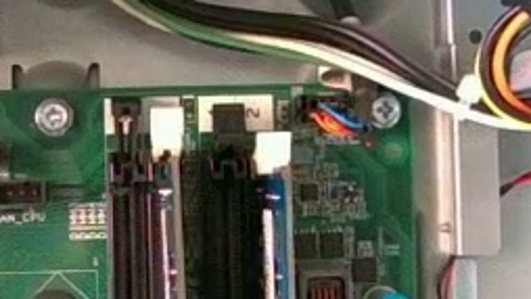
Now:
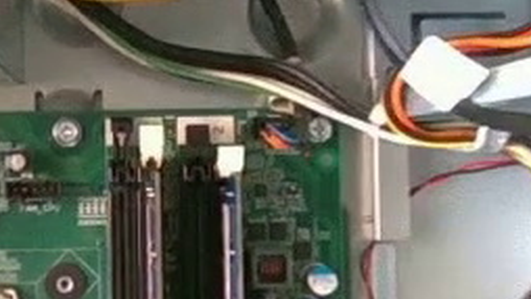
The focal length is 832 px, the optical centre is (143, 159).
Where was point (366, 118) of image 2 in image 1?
[453, 94]
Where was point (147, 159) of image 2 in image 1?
[160, 152]
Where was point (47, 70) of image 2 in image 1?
[28, 38]
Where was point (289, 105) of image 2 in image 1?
[346, 79]
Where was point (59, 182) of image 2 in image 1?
[43, 184]
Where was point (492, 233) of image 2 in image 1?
out of view
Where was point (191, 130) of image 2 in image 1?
[218, 113]
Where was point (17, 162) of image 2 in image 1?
out of view
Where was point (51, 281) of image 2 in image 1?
out of view
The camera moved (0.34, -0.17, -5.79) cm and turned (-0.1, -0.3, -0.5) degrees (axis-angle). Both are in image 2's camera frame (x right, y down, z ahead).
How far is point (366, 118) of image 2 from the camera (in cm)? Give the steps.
In image 1: (453, 94)
Lens distortion: small
Corrected for the turn = (453, 94) rotated by (0.1, 0.3, 0.5) degrees = (459, 95)
Disparity in x = 459 - 366 = 93 px
Pixels from centre = 459 - 143 = 316 px
Depth = (focal length * move right - pixels from centre * move ahead) / disparity = (832 * 0.34 - 316 * (-5.79)) / 93 = (282.88 - (-1829.64)) / 93 = 2112.52 / 93 = 22.7 cm
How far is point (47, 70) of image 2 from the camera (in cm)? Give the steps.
In image 1: (28, 38)
Lens distortion: small
Corrected for the turn = (28, 38) rotated by (0.1, 0.3, 0.5) degrees = (33, 36)
Disparity in y = 36 - 70 = -34 px
Pixels from centre = 36 - 159 = -123 px
Depth = (focal length * move down - pixels from centre * move ahead) / disparity = (832 * (-0.17) - (-123) * (-5.79)) / (-34) = (-141.44 - 712.17) / (-34) = -853.61 / (-34) = 25.1 cm
